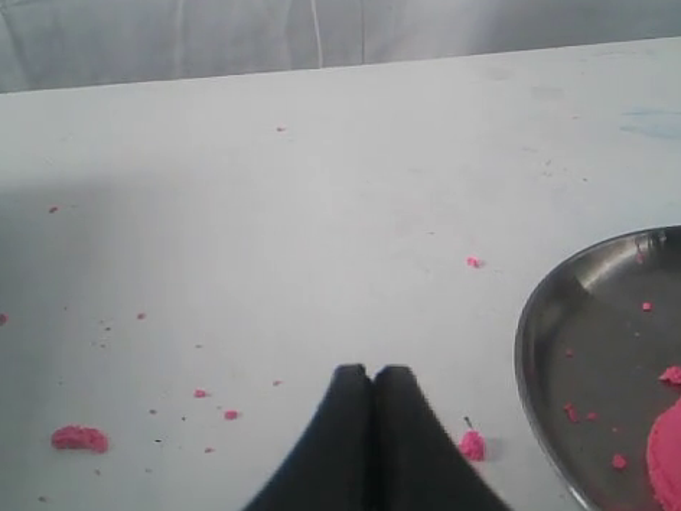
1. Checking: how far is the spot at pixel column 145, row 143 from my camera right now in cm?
59.4 centimetres.
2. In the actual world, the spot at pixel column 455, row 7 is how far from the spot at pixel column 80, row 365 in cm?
58.9 centimetres.
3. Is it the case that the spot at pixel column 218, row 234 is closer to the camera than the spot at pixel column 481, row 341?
No.
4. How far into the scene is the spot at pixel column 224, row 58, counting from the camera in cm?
80.4 centimetres.
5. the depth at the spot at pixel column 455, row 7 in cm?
78.1 centimetres.
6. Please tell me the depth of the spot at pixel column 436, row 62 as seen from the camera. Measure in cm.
73.0 centimetres.
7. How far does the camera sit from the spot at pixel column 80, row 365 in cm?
36.8 centimetres.
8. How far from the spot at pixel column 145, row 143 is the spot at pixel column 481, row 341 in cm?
35.2 centimetres.
